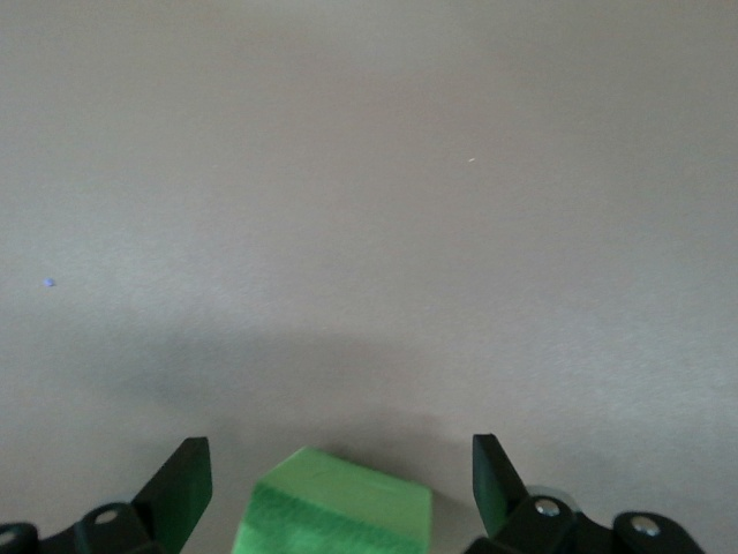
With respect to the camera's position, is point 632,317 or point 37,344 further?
point 37,344

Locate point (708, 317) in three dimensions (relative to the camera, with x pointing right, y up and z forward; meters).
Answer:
(0.148, -0.017, 0.194)

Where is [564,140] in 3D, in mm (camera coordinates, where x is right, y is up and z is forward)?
(95, 68, 218)

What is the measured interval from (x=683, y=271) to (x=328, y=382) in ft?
0.556

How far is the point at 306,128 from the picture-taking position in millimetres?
238

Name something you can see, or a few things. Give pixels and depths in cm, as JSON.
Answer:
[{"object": "green cube", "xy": [336, 502], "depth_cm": 15.2}]

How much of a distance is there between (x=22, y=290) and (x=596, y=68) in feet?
1.068

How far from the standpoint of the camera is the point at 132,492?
0.213 meters

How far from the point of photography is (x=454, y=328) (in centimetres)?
20.8

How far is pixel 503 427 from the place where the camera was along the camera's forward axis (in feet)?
0.646

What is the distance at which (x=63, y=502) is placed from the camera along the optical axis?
0.217m

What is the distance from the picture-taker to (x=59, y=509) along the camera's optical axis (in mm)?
216

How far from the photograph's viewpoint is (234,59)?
0.826ft

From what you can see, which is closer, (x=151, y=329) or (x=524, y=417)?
(x=524, y=417)

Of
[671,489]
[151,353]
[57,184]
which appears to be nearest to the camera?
[671,489]

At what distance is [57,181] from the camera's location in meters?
0.253

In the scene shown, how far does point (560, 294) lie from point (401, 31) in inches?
6.38

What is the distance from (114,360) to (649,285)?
262 millimetres
